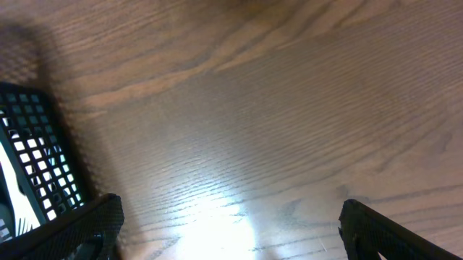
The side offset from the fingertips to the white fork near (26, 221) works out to 0.26m left.
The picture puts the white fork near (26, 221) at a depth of 0.29m.
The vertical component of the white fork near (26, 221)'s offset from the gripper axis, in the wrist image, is 0.16m down.
